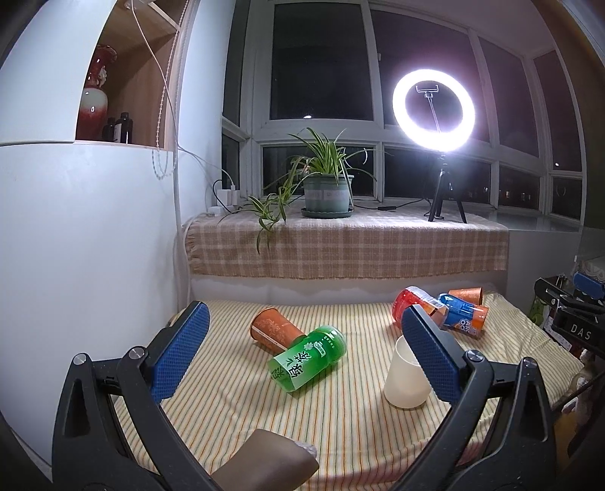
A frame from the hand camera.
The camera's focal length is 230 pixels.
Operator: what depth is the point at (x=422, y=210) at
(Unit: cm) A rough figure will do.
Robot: Looks like 81 centimetres.
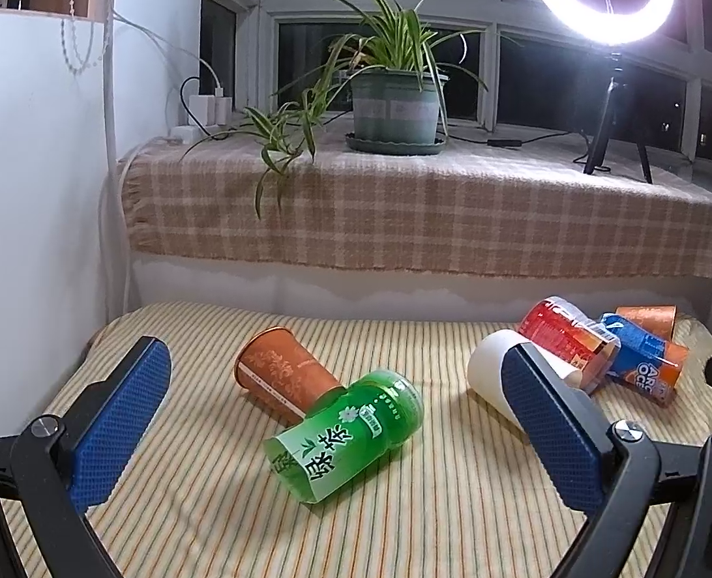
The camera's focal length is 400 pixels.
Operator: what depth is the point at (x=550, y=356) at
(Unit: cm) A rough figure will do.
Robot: Looks like 34 centimetres.
